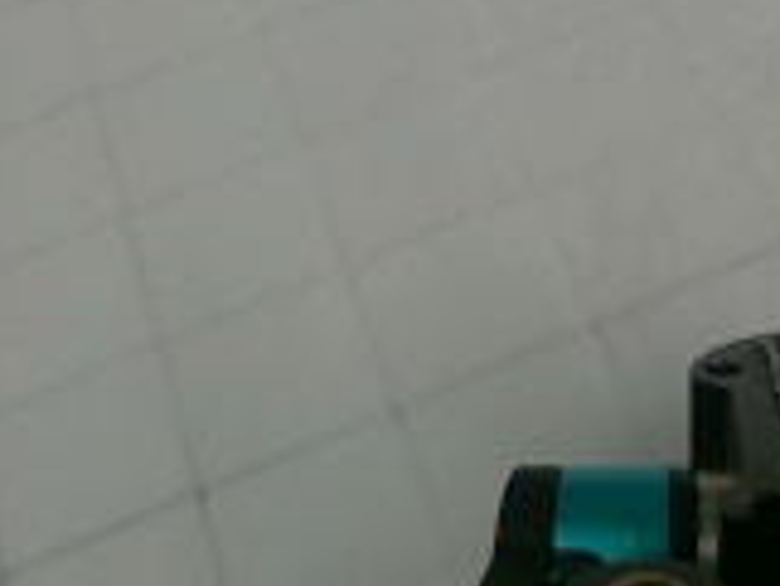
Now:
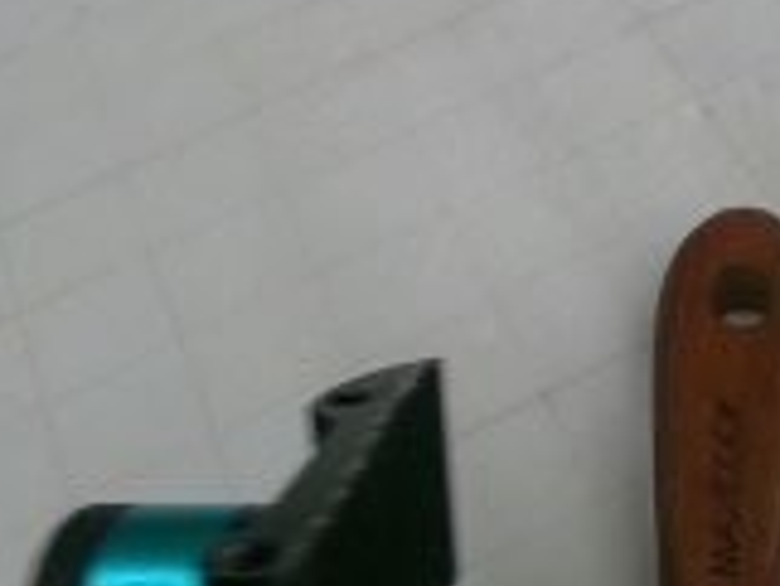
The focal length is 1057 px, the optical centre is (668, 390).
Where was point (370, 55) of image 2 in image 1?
out of view
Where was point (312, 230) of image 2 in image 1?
[476, 12]
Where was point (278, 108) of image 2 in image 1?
out of view
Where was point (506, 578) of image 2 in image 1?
hidden
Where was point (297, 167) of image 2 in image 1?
out of view
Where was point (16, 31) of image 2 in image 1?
out of view
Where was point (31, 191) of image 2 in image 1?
out of view
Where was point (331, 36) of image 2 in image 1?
out of view
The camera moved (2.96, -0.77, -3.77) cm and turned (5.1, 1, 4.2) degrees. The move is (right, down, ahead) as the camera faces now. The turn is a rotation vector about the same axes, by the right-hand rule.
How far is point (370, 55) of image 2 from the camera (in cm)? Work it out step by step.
Same point in image 1: out of view, so can't triangulate
Depth by eye ≈ 19.3 cm
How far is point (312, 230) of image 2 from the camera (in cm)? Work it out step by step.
Same point in image 1: (476, 12)
Lens distortion: small
Corrected for the turn = (476, 12) rotated by (-5.1, -1, -4.2) degrees = (439, 129)
Parallax in x = 439 - 312 = 127 px
Pixels from centre = 439 - 668 = -229 px
Depth = (focal length * move right - pixels from centre * move ahead) / parallax = (1057 * 2.96 - (-229) * (-3.77)) / 127 = (3128.72 - 863.33) / 127 = 2265.39 / 127 = 17.8 cm
